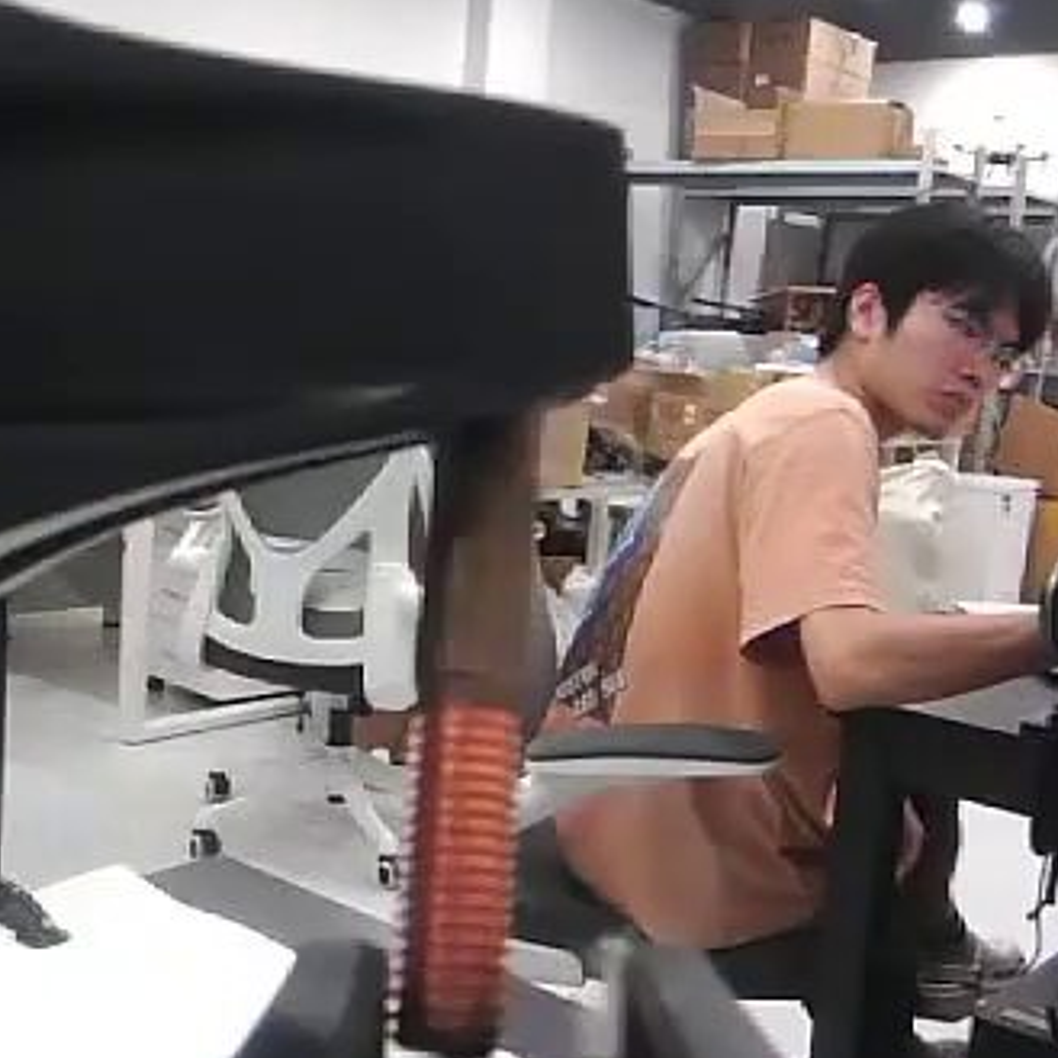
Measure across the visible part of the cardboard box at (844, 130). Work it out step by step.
Real span ≈ 41.5 cm
Endpoints: (783, 130), (911, 130)
Span in pixels = 911 - 783 = 128 px
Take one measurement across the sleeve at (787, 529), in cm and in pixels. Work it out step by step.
Real span ≈ 12.7 cm
Endpoints: (738, 532), (876, 524)
Span in pixels = √((876 - 738)² + (532 - 524)²) = 138 px
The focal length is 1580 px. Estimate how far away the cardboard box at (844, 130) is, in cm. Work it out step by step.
Depth = focal length × real span / span in pixels = 1580 × 41.5 / 128 = 512.3 cm
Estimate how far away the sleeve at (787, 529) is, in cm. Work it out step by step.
Depth = focal length × real span / span in pixels = 1580 × 12.7 / 138 = 145.4 cm
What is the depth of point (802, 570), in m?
1.445
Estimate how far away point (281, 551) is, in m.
2.662
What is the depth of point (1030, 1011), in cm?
156.5
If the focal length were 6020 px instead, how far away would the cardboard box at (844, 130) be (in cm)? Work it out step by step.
Depth = focal length × real span / span in pixels = 6020 × 41.5 / 128 = 1951.8 cm
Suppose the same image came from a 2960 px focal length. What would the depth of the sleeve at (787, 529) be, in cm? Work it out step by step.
Depth = focal length × real span / span in pixels = 2960 × 12.7 / 138 = 272.4 cm
